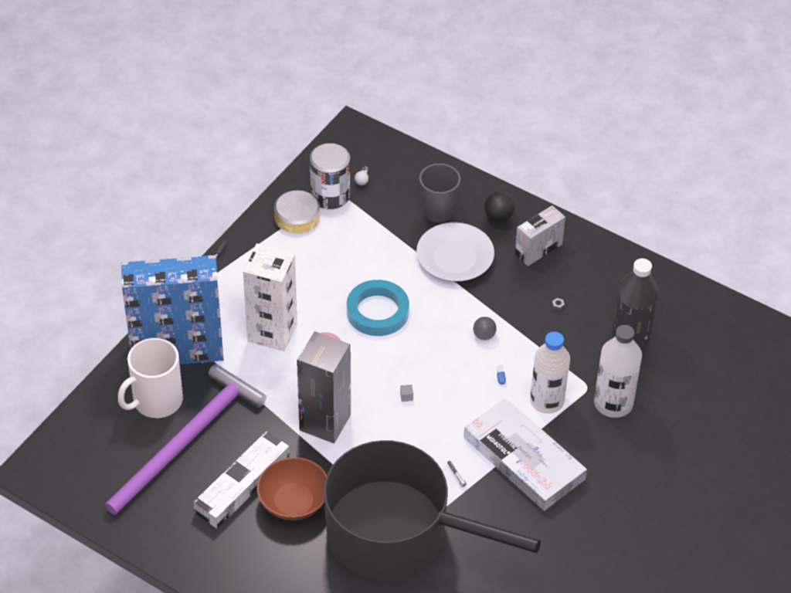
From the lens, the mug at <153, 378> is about 3.4 meters away.
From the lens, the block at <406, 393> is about 3.5 meters away.
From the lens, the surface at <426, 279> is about 3.6 meters away.
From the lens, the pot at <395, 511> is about 3.3 meters away.
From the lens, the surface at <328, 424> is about 3.4 meters away.
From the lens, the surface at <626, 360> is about 3.3 meters away.
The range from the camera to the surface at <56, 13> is 5.0 meters.
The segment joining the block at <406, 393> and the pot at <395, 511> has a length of 0.2 meters.
